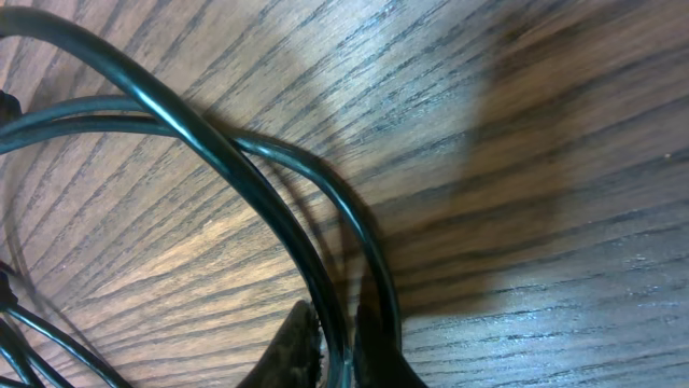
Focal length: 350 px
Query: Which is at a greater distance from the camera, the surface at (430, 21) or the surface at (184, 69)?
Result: The surface at (184, 69).
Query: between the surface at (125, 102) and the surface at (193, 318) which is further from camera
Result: The surface at (193, 318).
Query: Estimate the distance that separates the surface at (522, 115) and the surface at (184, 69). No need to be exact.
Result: About 83 mm.
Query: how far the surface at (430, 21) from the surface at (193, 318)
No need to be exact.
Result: About 126 mm.
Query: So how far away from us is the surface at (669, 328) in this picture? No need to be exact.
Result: About 73 mm.
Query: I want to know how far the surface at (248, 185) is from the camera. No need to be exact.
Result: About 79 mm.
